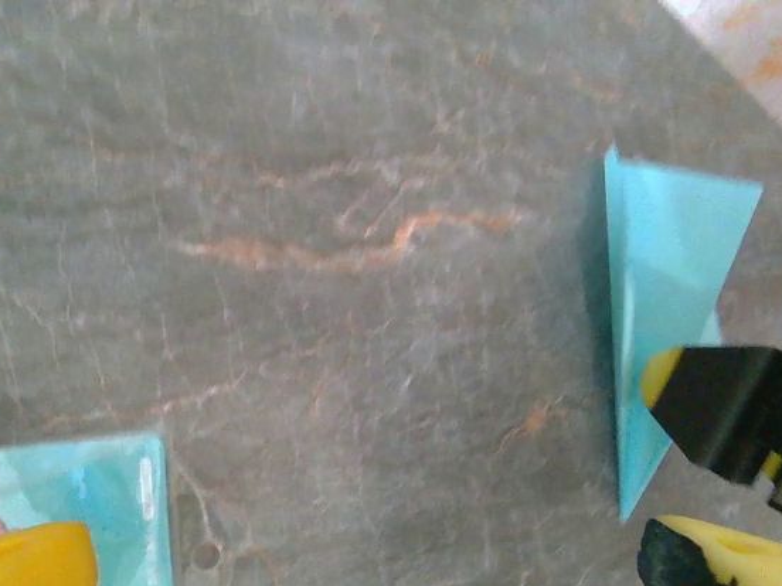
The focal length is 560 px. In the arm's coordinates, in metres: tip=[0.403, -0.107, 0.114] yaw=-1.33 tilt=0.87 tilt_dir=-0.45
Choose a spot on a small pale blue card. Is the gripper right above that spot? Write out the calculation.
Small pale blue card: pixel (122, 494)
Going straight down, the gripper lands at: (176, 500)
Error right in the picture ≈ -0.017 m
Error up in the picture ≈ 0.003 m
Picture right, in the arm's axes = (cos(yaw), sin(yaw)) = (cos(-1.33), sin(-1.33)) = (0.238, -0.971)
Picture up, in the arm's axes = (-sin(yaw), cos(yaw)) = (0.971, 0.238)
Move = error right × picture right + error up × picture up = -0.017 × (0.238, -0.971) + 0.003 × (0.971, 0.238) = (-0.001, 0.017) m
New position = tip + move = (0.403, -0.107) + (-0.001, 0.017) = (0.402, -0.090) m
Length of the move = √((-0.001)² + 0.017²) = 0.017 m
Lined up (within 0.02 m)? 0.017 < 0.02, so yes
